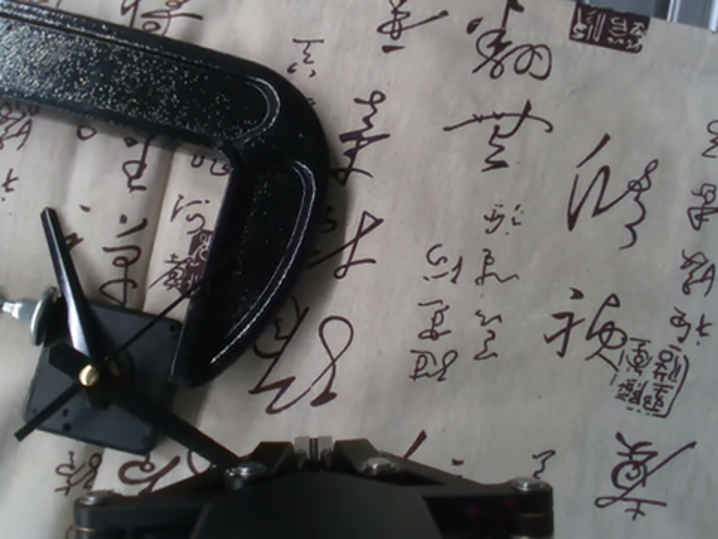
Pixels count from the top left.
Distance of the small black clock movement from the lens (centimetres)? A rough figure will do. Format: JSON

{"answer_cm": 26}

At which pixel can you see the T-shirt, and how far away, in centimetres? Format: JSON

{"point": null, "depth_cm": null}

